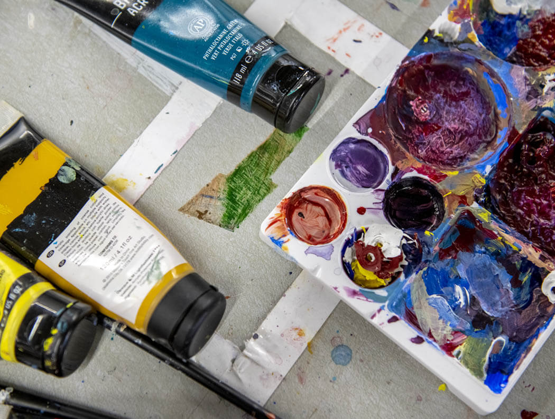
- Grasp planning: width of the crimson paint blob located at <442, 109>? Answer in a sentence.
- A gripper closing on the crimson paint blob located at <442, 109> needs an opening of about 2.1in.
- How distant is the crimson paint blob located at <442, 109> from the paint tube label located at <113, 255>? Answer in a sentence.
- The segment joining the paint tube label located at <113, 255> and the crimson paint blob located at <442, 109> has a length of 6.1in.
- Distance of the red paint in well located at <315, 215> from the lens? Answer in a sentence.
- Judging by eye, the red paint in well located at <315, 215> is 12.2in from the camera.
- Can you estimate how wide the paint tube label located at <113, 255> actually is? Answer in a sentence.
- A gripper closing on the paint tube label located at <113, 255> needs an opening of about 1.6in.
- What would you say the width of the masking tape strip located at <273, 340> is? Answer in a sentence.
- The real-world width of the masking tape strip located at <273, 340> is close to 1.0in.
- From the camera, how far is the paint tube label located at <113, 255>? Answer in a sentence.
- The paint tube label located at <113, 255> lies at roughly 11.7in from the camera.
- Quick one: is the black tube cap located at <55, 333> under 0.6in wide?
- No.
- How much jaw opening does the red paint in well located at <315, 215> require? Answer in a sentence.
- The breadth of the red paint in well located at <315, 215> is about 1.1in.
